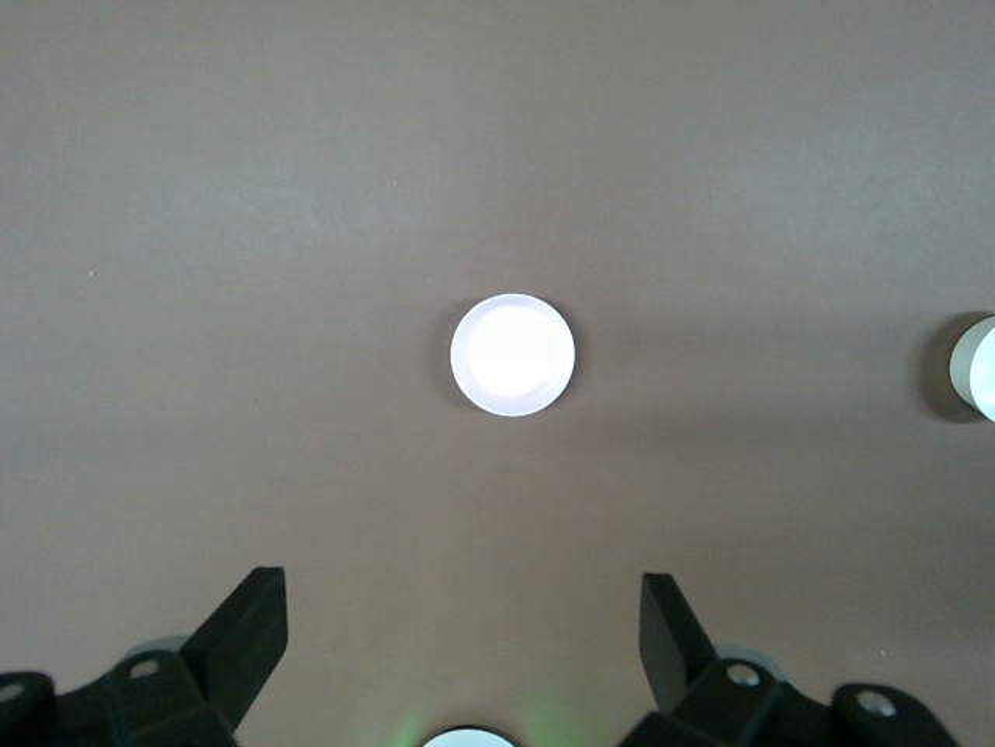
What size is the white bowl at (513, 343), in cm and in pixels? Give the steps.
Actual size ≈ 12.2 cm
Edges: (451, 355), (574, 355)
Size in pixels = 574 − 451 = 123 px
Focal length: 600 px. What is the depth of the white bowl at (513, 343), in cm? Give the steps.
Depth = focal length × actual size ÷ size in pixels = 600 × 12.2 ÷ 123 = 59.5 cm
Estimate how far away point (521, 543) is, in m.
0.66
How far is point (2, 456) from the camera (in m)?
0.65
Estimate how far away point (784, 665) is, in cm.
67.9
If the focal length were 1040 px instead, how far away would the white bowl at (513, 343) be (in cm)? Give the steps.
Depth = focal length × actual size ÷ size in pixels = 1040 × 12.2 ÷ 123 = 103.2 cm
